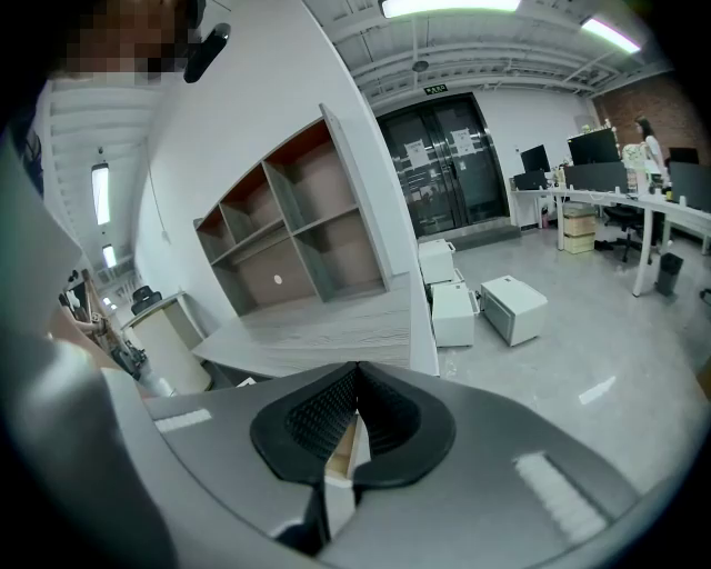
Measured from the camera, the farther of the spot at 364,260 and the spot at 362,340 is the spot at 364,260.
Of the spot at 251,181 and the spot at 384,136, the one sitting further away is the spot at 384,136.
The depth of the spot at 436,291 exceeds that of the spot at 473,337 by 23.7 cm.
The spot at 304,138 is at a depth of 41.0 cm.
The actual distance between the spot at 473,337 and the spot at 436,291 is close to 42.4 cm.
